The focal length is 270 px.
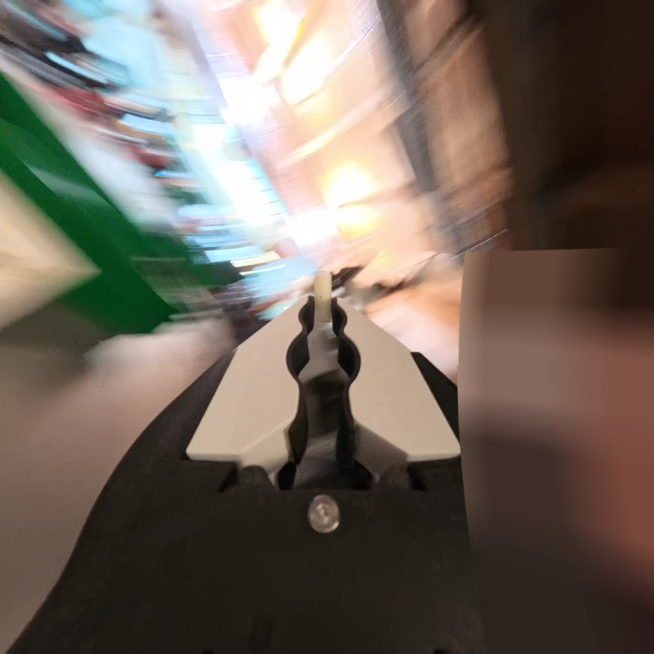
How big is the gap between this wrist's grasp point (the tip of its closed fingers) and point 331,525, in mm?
114

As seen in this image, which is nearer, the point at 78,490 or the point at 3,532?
the point at 3,532

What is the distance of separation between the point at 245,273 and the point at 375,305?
133.23 inches

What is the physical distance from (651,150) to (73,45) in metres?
5.345

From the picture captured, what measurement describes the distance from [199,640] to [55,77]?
15.438ft

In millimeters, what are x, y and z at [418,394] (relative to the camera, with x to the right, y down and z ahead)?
(26, 20, 79)

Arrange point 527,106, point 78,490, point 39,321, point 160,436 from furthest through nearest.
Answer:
1. point 527,106
2. point 39,321
3. point 78,490
4. point 160,436

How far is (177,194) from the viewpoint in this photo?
11.974 feet

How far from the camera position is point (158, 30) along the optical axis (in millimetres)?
4209

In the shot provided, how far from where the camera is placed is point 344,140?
454.7 cm

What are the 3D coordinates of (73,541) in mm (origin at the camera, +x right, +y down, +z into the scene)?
(-157, 133, 170)

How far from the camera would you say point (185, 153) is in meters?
4.434

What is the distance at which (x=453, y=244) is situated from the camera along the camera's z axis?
10.390ft

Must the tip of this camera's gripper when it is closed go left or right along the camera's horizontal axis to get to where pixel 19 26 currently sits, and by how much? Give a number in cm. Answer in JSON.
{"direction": "left", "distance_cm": 281.6}

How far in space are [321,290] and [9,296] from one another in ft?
0.767

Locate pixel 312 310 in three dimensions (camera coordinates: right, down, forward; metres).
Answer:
(-0.007, -0.007, 0.122)

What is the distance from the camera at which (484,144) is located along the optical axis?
2.458m

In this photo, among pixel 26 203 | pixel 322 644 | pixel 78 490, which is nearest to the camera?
pixel 322 644

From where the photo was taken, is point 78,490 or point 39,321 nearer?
point 78,490

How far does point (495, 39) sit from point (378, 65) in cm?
186.2

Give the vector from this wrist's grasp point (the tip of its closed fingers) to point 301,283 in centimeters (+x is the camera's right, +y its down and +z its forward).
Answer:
(-45.7, -75.6, 472.3)

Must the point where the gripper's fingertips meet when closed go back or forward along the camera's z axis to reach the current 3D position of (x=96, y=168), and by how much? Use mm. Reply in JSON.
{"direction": "forward", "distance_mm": 252}

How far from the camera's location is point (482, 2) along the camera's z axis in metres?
1.735

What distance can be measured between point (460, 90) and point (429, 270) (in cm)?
158.2

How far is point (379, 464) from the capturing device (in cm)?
7.0

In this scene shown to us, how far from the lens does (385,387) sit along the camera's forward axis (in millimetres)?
81

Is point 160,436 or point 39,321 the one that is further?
point 39,321
